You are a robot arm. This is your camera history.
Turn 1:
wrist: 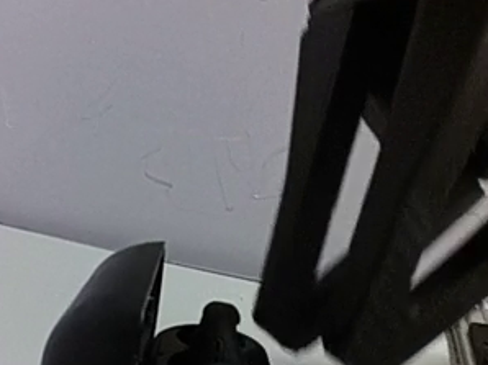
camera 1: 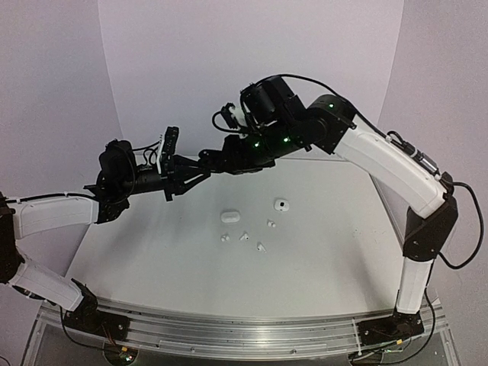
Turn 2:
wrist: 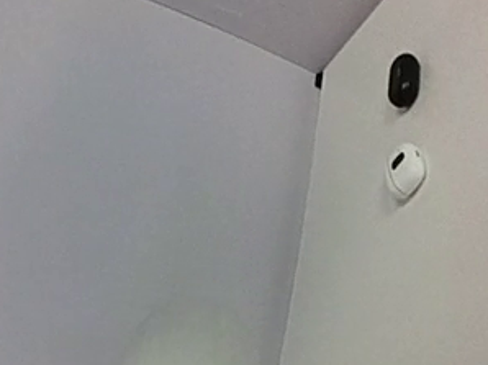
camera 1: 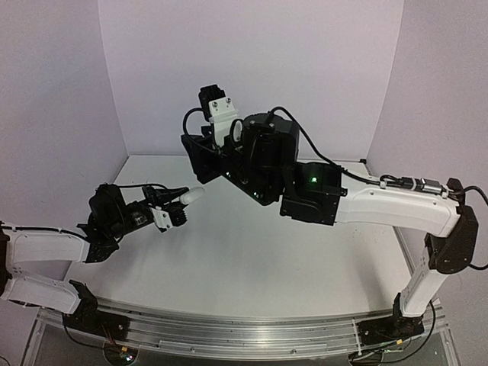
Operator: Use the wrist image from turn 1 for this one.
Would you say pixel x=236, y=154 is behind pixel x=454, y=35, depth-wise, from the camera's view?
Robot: yes
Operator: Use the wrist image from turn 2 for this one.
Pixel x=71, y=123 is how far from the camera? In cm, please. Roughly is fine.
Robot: 72
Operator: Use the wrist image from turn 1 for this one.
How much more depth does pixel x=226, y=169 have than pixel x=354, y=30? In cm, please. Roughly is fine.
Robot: 65
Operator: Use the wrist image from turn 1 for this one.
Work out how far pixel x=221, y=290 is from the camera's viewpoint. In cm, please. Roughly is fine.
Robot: 75
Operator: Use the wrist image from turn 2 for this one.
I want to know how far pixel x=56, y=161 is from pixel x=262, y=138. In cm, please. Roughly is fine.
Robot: 31
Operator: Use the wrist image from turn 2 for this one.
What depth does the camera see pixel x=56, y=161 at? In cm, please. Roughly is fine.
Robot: 69
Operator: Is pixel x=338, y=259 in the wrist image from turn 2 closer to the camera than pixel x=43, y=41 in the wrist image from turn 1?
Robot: yes
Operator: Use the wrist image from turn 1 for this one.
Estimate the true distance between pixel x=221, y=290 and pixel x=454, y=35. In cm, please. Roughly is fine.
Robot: 68
